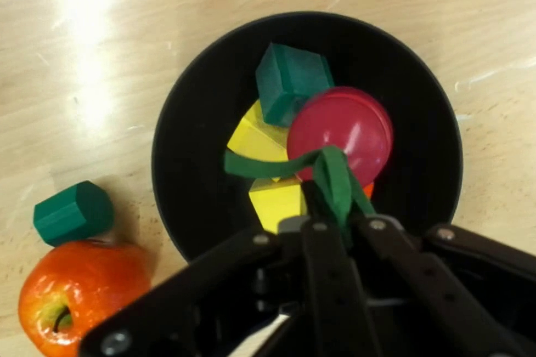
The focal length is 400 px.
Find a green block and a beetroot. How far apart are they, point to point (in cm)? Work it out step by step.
Green block: pixel (294, 82), depth ≈ 22.4 cm
Beetroot: pixel (344, 126), depth ≈ 21.0 cm
Gap across the image ≈ 3.7 cm
Depth gap = 22.4 - 21.0 = 1.4 cm
Distance = sqrt(gap across the image^2 + depth gap^2) = sqrt(3.7^2 + 1.4^2) = 4.0 cm
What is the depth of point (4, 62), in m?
0.327
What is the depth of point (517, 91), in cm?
27.2
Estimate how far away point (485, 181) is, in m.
0.285
